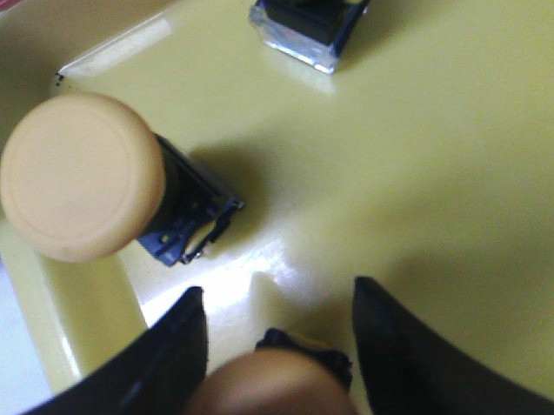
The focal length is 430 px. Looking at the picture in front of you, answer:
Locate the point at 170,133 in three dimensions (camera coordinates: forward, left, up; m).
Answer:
(0.177, 0.044, 0.031)

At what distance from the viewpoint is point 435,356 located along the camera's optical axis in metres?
0.077

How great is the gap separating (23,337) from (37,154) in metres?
0.110

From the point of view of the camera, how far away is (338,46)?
0.484 ft

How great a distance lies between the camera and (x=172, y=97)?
0.586 ft

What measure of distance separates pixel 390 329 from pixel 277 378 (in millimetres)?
25

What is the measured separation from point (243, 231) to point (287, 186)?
0.025m

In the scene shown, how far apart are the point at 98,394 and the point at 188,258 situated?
0.070 meters

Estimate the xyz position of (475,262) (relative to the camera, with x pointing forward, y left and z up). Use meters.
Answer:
(0.154, -0.070, -0.019)

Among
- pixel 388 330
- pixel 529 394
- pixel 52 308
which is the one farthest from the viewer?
pixel 52 308

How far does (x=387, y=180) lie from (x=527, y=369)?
0.079 meters

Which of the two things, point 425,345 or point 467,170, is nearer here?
point 425,345

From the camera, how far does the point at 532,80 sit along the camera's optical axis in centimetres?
15.9

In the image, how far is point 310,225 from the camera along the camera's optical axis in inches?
6.46

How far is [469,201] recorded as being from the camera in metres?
0.157

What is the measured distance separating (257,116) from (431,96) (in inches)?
2.66

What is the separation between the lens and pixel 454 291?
15.4 cm

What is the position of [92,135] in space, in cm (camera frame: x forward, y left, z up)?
(9.6, 4.1, 1.6)

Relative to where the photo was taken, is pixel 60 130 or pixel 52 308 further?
pixel 52 308

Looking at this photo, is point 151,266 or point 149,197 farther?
point 151,266

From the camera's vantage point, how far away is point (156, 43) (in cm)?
18.3

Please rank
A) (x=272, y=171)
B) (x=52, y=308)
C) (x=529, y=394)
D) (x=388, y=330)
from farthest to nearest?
(x=272, y=171) → (x=52, y=308) → (x=388, y=330) → (x=529, y=394)

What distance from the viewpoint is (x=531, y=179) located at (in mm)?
155
